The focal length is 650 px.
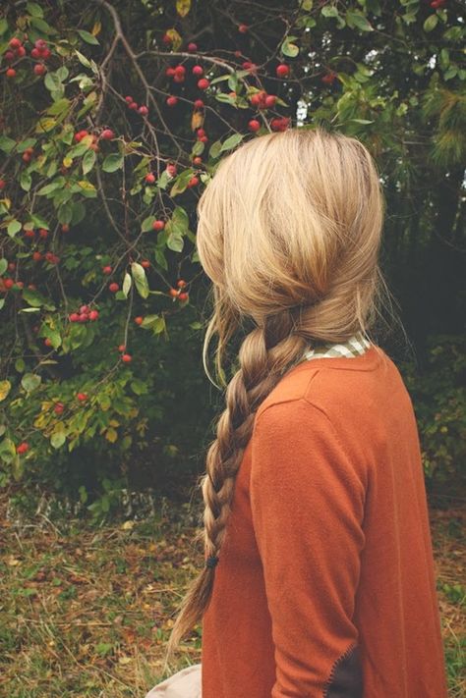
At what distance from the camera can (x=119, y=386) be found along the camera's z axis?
349 cm

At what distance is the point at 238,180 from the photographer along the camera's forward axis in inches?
42.4

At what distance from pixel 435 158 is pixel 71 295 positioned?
248 centimetres

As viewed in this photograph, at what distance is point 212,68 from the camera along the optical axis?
3.21 m

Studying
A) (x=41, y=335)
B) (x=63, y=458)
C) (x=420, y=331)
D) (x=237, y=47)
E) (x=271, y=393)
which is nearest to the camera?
(x=271, y=393)

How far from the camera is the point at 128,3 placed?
3227 millimetres

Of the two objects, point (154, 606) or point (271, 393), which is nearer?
point (271, 393)

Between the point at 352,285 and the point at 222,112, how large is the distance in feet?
11.2

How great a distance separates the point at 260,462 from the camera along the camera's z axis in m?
0.93

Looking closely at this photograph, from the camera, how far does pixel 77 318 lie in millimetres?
2512

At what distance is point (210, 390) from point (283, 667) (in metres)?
3.63

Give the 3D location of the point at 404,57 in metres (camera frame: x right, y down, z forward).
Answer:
(0.92, -1.57, 3.50)

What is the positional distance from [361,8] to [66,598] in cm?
340

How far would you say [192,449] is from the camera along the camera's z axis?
191 inches

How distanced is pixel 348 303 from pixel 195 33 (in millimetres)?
3155

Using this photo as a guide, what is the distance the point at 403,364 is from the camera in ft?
15.3

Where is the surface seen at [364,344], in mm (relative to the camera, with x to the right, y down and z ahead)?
(228, -9, 1131)

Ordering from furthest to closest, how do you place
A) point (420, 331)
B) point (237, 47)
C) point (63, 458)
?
point (420, 331) → point (63, 458) → point (237, 47)

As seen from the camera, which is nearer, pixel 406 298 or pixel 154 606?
pixel 154 606

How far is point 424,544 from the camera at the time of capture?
1187 mm

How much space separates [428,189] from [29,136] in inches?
119

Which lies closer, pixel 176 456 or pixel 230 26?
pixel 230 26

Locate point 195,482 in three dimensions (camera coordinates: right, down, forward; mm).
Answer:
(-293, 1035, 5051)
